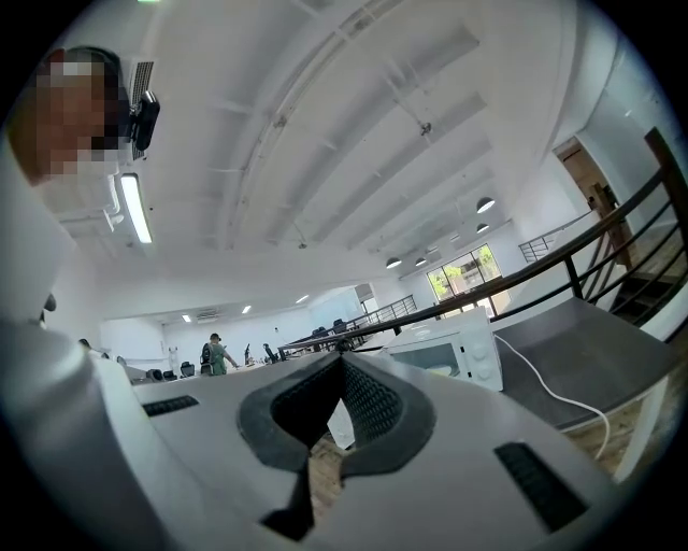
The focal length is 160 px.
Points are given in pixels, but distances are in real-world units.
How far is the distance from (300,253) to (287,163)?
2756 millimetres

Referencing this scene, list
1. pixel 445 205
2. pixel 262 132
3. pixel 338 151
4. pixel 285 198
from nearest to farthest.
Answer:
1. pixel 262 132
2. pixel 338 151
3. pixel 285 198
4. pixel 445 205

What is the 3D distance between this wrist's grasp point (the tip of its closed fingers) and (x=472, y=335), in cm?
56.1

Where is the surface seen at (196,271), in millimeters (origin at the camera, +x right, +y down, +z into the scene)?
(-3380, -90, 2993)

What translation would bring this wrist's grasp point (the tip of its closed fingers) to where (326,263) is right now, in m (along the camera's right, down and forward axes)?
(-0.552, -0.460, 5.155)

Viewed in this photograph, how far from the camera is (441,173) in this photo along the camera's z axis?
12.369ft

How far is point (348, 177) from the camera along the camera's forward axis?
10.655 ft

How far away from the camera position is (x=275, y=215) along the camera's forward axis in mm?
3507

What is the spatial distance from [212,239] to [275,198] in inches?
69.39

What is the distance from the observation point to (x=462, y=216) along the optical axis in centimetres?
566.3

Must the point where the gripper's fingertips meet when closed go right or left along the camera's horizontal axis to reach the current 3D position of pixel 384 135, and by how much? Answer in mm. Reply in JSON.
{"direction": "right", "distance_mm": 767}

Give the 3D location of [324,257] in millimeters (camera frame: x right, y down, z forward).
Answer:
(-631, -584, 5269)

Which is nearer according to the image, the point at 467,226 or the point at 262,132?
the point at 262,132

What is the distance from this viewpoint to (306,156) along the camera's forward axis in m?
2.39

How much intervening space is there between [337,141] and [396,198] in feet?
9.02

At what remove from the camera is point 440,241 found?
6.45m

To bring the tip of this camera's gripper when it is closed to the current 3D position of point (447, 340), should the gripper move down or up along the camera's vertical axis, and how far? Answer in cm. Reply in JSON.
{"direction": "down", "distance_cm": 18.4}

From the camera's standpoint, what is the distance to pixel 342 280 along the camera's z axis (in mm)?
5400

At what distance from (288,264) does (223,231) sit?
1.94 metres

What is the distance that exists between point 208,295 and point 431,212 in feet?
23.71

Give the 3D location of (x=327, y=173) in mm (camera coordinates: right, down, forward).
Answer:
(-299, -1893, 2735)

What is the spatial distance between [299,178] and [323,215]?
1.52 meters

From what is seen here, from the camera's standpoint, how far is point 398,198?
14.695 feet

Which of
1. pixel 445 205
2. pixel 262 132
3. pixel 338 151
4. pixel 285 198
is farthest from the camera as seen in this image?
pixel 445 205

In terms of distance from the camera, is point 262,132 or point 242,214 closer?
point 262,132

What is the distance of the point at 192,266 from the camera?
296.5 cm

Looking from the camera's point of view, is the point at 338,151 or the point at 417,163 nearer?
the point at 338,151
